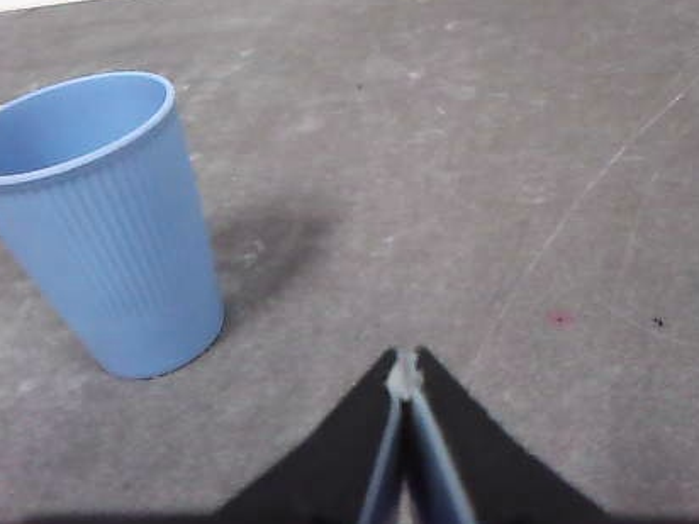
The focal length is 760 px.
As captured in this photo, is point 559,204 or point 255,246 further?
point 255,246

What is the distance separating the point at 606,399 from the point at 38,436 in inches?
8.51

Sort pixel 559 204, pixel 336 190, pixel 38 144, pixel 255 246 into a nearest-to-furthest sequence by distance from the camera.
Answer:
pixel 38 144 → pixel 559 204 → pixel 255 246 → pixel 336 190

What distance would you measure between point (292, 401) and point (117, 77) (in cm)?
14.7

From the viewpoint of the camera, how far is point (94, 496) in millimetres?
283

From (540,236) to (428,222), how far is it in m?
0.056

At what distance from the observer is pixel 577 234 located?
1.098ft

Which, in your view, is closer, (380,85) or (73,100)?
(73,100)

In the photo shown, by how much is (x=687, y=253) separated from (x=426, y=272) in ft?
0.362

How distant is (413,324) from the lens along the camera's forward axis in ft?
1.031

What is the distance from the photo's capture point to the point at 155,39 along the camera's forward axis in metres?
0.668

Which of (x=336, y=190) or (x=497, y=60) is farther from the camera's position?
(x=497, y=60)

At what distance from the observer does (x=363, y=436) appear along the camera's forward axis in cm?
9.8

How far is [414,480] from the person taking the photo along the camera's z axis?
0.375 feet

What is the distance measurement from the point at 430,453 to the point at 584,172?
0.300m

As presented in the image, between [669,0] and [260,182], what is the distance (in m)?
0.314

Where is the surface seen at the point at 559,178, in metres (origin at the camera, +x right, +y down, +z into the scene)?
(0.104, -0.041, 0.372)

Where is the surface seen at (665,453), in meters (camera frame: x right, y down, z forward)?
(0.100, 0.061, 0.240)

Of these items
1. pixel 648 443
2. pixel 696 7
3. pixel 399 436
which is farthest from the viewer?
pixel 696 7

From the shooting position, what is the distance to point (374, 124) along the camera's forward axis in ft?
1.513

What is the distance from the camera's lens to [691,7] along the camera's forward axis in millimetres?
493

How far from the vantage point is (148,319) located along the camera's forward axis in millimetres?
304

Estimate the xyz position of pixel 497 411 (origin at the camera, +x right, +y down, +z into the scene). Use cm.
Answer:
(5.2, 5.3, 27.0)
